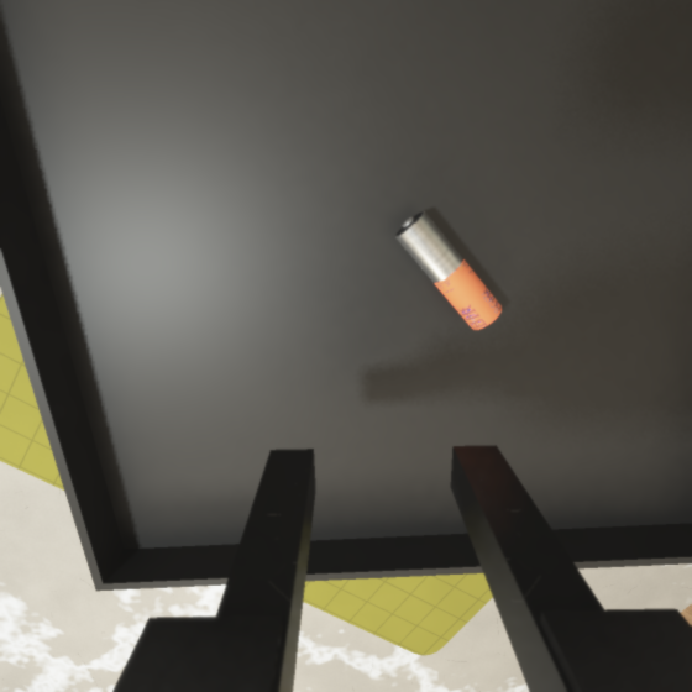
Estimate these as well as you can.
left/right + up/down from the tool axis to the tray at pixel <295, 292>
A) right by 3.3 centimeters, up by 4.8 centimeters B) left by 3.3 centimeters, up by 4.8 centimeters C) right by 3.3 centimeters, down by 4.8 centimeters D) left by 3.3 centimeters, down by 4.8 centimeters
B
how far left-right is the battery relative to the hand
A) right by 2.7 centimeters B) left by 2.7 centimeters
A
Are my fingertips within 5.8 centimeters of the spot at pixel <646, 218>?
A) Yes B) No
B
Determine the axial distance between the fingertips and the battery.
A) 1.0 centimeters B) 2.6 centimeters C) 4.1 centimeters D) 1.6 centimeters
C
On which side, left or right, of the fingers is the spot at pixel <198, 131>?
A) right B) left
B
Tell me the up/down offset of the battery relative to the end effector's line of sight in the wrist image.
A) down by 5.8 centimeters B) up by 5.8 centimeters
B
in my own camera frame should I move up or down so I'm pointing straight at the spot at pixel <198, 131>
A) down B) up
B
